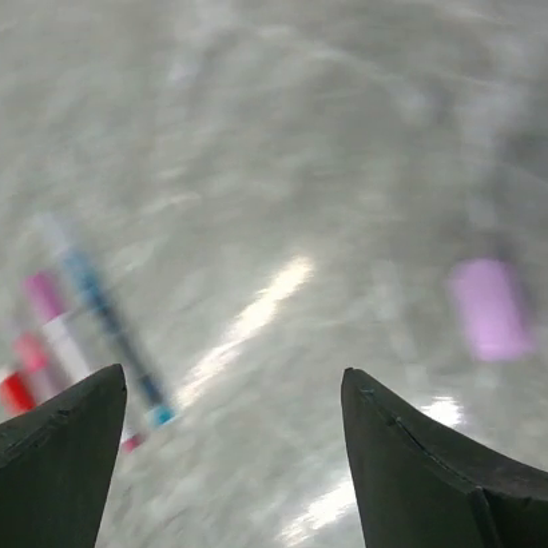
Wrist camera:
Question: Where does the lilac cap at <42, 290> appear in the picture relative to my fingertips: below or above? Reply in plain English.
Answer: The lilac cap at <42, 290> appears above the fingertips in the picture.

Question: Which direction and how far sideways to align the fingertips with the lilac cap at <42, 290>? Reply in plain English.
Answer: Something like 12.5 cm left.

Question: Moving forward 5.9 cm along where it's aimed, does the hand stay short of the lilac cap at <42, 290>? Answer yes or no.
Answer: yes

